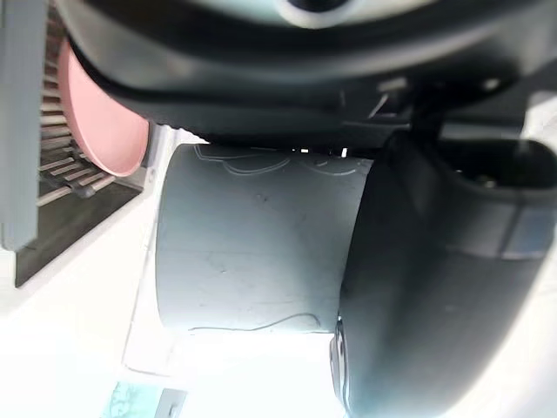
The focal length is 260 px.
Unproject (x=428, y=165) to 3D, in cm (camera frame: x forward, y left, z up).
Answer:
(4.6, -2.5, 1.0)

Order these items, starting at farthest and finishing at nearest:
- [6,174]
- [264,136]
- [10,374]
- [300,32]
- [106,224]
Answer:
[106,224] → [10,374] → [6,174] → [264,136] → [300,32]

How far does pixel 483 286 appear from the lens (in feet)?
0.16

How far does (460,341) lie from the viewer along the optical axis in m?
0.05

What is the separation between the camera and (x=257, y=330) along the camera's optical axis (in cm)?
8.3

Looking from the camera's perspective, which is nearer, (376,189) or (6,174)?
(376,189)

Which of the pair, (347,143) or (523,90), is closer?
(523,90)

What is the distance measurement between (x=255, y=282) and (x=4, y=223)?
0.827ft

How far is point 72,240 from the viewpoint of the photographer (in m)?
0.36

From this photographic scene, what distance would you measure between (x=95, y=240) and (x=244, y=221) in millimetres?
471

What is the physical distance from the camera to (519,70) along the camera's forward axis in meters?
0.04

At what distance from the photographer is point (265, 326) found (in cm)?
8.2

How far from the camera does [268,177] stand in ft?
0.27

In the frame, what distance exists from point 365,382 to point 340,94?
2.78 inches

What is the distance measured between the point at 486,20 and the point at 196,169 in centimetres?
7.3

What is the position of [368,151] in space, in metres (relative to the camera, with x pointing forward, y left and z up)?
(0.088, -0.027, 0.024)

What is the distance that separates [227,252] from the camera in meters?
0.08

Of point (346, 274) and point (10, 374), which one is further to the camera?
point (10, 374)

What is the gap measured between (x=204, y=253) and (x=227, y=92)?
0.145 feet

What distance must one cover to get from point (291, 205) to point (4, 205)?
25.4 cm

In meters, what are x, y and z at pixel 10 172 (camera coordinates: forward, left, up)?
(0.194, 0.213, 0.037)

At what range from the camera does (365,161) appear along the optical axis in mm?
88

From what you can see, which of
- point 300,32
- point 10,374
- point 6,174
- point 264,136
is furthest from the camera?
point 10,374
